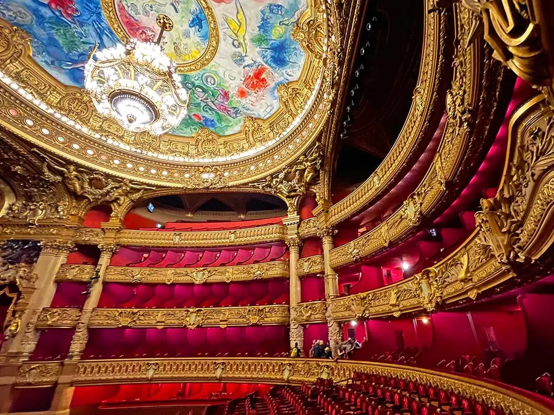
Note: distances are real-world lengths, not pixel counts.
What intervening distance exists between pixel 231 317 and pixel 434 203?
7.18 metres

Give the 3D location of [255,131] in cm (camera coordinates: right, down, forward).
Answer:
(-92, -329, 1121)

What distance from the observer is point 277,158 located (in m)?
10.4

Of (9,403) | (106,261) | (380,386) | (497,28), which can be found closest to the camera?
(497,28)

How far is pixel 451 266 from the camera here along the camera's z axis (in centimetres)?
382

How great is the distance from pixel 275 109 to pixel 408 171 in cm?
641

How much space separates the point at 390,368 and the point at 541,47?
4962mm

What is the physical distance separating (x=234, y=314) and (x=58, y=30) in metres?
11.4

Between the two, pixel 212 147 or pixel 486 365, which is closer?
pixel 486 365

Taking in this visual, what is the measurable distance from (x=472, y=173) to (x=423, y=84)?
1716 mm

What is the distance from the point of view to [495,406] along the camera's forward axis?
2492 millimetres

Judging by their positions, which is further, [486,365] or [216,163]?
[216,163]

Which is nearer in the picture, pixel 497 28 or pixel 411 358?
pixel 497 28

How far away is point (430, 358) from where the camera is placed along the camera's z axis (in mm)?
4895

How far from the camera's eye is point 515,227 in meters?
2.29

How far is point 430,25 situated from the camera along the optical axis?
12.1 feet

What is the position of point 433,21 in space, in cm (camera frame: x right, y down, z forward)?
(215, -256, 356)

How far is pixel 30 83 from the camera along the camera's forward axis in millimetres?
9336

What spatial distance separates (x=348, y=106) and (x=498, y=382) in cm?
632

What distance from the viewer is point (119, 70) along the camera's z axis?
7.81m

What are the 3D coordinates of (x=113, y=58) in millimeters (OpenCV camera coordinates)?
(-4886, -4458, 7755)

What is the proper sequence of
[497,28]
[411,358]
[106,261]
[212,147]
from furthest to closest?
[212,147] > [106,261] > [411,358] > [497,28]

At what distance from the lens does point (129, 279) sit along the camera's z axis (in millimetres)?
9836
